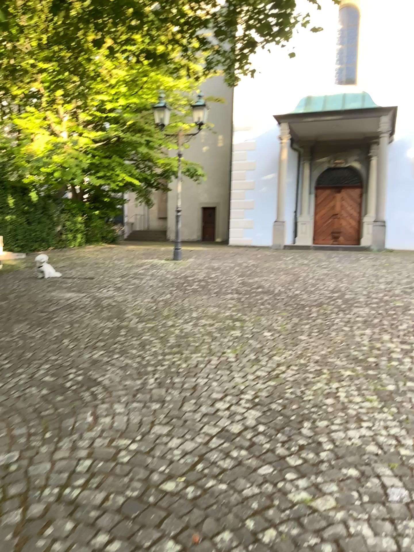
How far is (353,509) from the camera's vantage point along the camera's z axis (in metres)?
1.80

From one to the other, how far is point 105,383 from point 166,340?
3.38 ft

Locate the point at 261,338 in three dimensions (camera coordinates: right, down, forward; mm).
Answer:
(489, 613, 4090)

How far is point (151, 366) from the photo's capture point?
3.42 meters

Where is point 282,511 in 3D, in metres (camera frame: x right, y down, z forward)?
(0.30, 0.95, 1.80)

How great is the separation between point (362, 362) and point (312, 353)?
1.31 feet

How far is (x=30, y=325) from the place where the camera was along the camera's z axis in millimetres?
4789

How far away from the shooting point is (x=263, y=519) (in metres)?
1.75

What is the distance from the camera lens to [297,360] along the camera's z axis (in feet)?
11.5

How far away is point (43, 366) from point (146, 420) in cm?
131

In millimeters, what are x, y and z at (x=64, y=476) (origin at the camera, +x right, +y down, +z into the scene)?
(-642, 937, 2076)

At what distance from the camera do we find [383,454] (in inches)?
85.2

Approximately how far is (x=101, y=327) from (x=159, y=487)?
2.80 m

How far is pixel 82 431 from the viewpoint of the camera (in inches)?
97.0

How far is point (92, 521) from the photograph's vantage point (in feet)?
5.90

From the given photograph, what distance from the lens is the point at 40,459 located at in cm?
221
